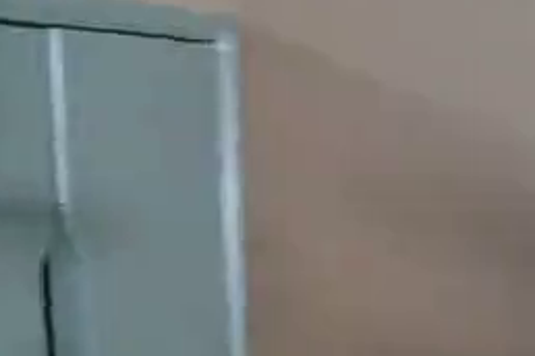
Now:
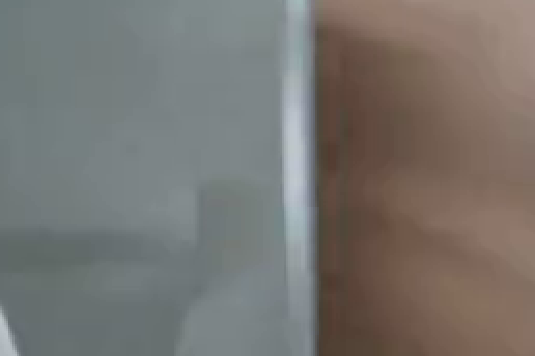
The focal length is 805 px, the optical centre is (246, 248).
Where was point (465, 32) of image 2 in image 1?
[340, 107]
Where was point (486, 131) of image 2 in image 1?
[356, 170]
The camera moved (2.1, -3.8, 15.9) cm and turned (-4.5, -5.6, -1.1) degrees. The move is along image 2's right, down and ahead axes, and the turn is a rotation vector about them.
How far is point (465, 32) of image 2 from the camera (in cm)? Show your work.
Match in image 1: (340, 107)
Lens distortion: small
Corrected for the turn = (340, 107) rotated by (4.5, 5.6, 1.1) degrees = (427, 40)
Disparity in x = 427 - 465 = -38 px
Pixels from centre = 427 - 246 = 181 px
Depth = (focal length · move right - pixels from centre · move ahead) / disparity = (805 · 2.1 - 181 · 15.9) / (-38) = (1690.5 - 2877.9) / (-38) = -1187.4 / (-38) = 31.2 cm
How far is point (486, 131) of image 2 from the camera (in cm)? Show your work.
Match in image 1: (356, 170)
Lens distortion: small
Corrected for the turn = (356, 170) rotated by (4.5, 5.6, 1.1) degrees = (441, 106)
Disparity in x = 441 - 486 = -45 px
Pixels from centre = 441 - 246 = 195 px
Depth = (focal length · move right - pixels from centre · move ahead) / disparity = (805 · 2.1 - 195 · 15.9) / (-45) = (1690.5 - 3100.5) / (-45) = -1410 / (-45) = 31.3 cm
